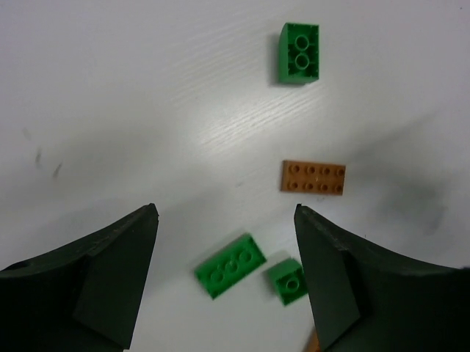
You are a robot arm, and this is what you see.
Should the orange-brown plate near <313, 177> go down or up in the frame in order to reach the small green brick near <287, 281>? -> down
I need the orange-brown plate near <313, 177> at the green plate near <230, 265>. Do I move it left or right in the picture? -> left
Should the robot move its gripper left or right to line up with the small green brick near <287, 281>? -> right
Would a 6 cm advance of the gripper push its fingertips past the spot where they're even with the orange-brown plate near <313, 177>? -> No.
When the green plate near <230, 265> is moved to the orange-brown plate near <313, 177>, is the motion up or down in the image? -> up
